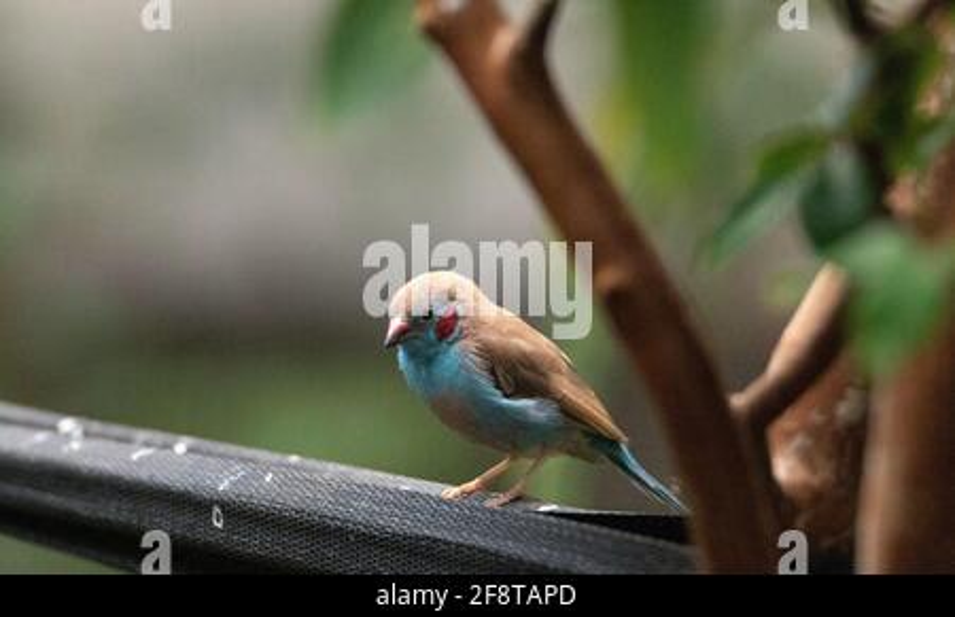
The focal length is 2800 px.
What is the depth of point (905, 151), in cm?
56.0
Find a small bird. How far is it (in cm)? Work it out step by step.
Pixel: (501, 384)
Endpoints: (393, 297), (684, 512)
Apparent size = sqrt((684 - 393)^2 + (512 - 297)^2) = 362 px
Physical size ≈ 10.5 cm
Depth = focal length * physical size / apparent size = 2800 * 10.5 / 362 = 81.2 cm
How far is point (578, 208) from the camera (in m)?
0.576
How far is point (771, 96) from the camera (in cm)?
88.4
